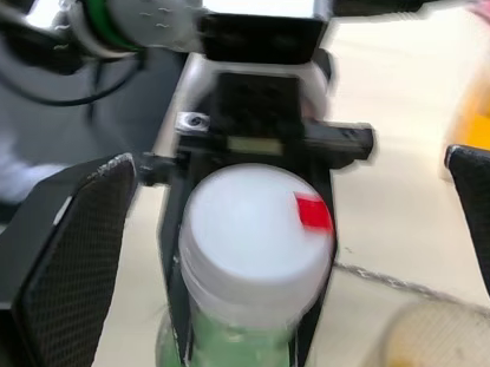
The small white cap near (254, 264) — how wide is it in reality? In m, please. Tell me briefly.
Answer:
In reality, the small white cap near (254, 264) is 0.034 m wide.
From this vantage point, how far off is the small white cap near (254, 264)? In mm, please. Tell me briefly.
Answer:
The small white cap near (254, 264) is at a depth of 97 mm.
